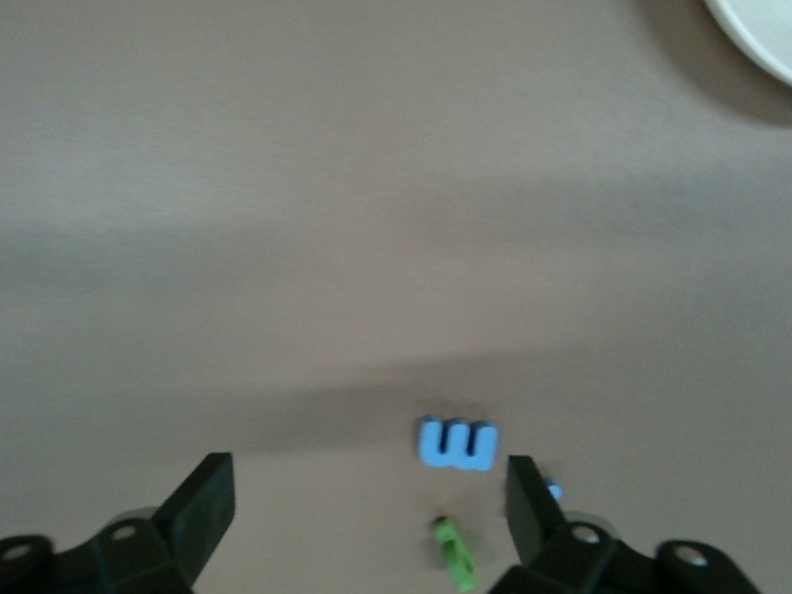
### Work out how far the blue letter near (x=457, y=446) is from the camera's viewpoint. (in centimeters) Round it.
I'd say 23 centimeters.

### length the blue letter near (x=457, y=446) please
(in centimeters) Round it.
4 centimeters end to end.

